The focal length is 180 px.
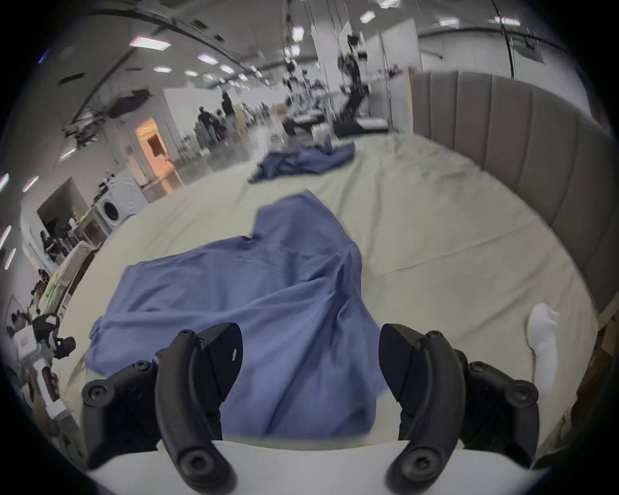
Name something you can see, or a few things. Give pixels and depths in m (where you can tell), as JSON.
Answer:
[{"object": "shirt", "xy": [268, 300], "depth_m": 0.244}, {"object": "grey padded headboard", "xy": [519, 151]}]

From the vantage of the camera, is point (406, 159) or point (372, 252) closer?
point (372, 252)

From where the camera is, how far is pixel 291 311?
0.749 ft

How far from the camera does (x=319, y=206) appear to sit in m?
0.367

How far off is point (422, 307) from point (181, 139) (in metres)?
7.451

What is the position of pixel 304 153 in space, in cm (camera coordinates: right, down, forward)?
(-1.4, -30.2, 54.0)

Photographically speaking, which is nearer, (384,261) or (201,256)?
(384,261)

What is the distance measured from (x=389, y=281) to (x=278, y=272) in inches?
6.47

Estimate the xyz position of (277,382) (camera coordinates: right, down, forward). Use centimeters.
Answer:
(-3.5, 14.8, 16.5)

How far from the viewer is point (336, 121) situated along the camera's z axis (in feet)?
6.719

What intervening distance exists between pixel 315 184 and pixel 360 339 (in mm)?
389

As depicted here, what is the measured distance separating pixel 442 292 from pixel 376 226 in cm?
15.8

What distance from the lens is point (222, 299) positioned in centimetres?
25.9

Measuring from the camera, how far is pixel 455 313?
17.2 cm

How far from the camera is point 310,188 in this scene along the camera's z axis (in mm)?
454

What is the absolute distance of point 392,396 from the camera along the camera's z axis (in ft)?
0.437

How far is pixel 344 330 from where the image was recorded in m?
0.198

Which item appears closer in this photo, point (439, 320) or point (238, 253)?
point (439, 320)
